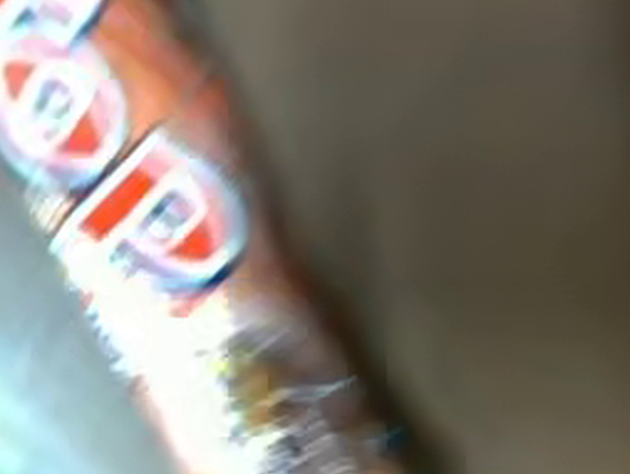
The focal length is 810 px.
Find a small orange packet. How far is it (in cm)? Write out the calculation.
Location: (100, 95)
Edge pixels: (73, 285), (251, 188)
Size in pixels = √((251 − 73)² + (285 − 188)²) = 203 px
Actual size ≈ 4.5 cm
Depth = focal length × actual size / size in pixels = 810 × 4.5 / 203 = 18.0 cm
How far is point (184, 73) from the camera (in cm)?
17.5
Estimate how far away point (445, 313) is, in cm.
19.5
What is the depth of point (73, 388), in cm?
19.2
